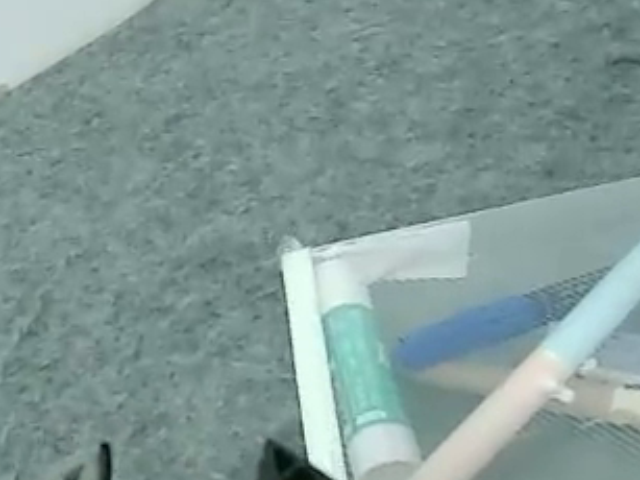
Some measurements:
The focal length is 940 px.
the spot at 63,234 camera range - 354 mm.
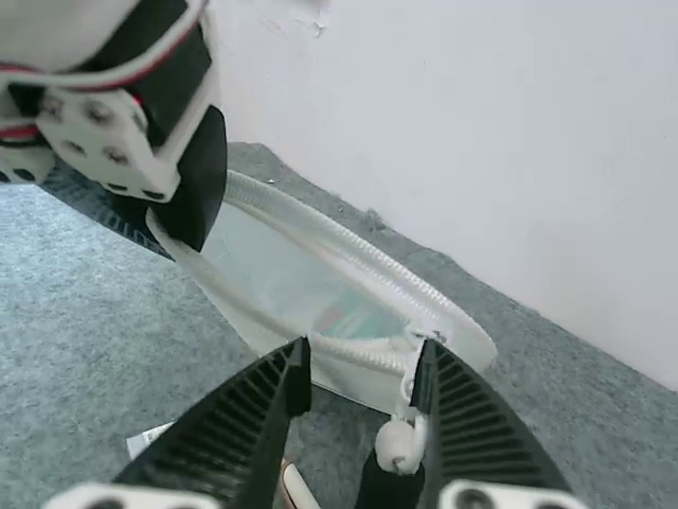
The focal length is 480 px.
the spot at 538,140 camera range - 417 mm.
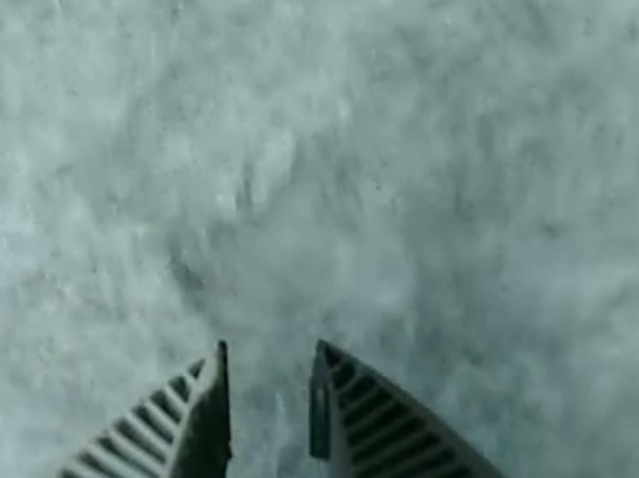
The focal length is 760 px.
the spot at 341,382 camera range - 120 mm.
